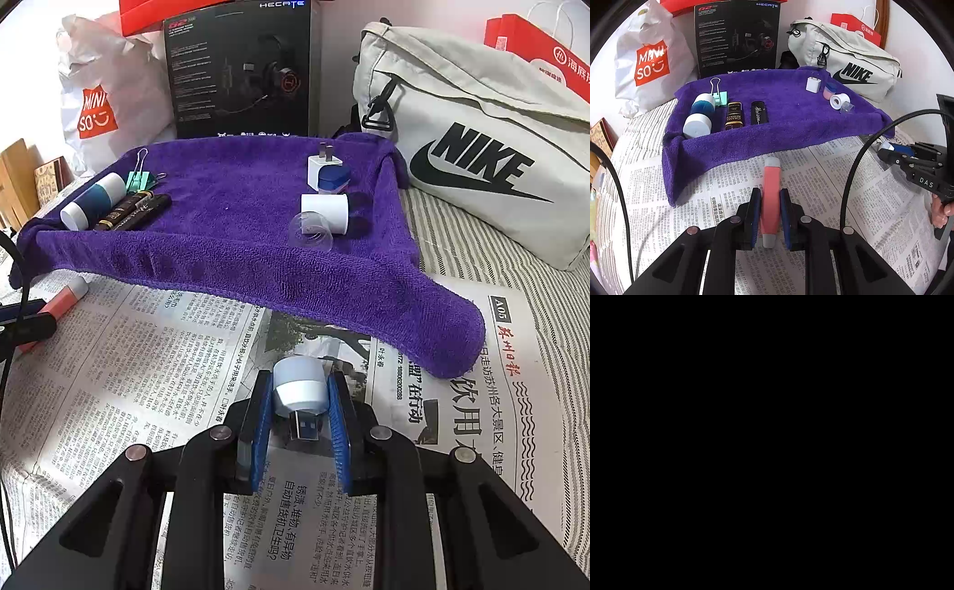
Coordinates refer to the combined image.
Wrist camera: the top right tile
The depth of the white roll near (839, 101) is 21.5 cm.
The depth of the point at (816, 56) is 27.2 cm.
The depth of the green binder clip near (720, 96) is 21.1 cm.
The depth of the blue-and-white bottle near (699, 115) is 14.3 cm.
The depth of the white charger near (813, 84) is 26.1 cm.
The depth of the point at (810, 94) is 26.3 cm.
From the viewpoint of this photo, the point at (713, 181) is 13.3 cm away.
